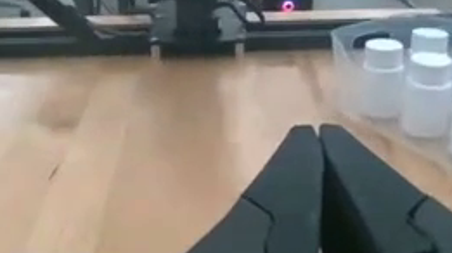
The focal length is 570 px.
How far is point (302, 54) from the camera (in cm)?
74.7
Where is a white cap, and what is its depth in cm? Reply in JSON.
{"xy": [381, 49], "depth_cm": 52.8}
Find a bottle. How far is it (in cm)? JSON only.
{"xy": [426, 92], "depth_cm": 49.9}
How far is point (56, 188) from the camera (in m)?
0.448
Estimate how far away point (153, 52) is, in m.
0.730
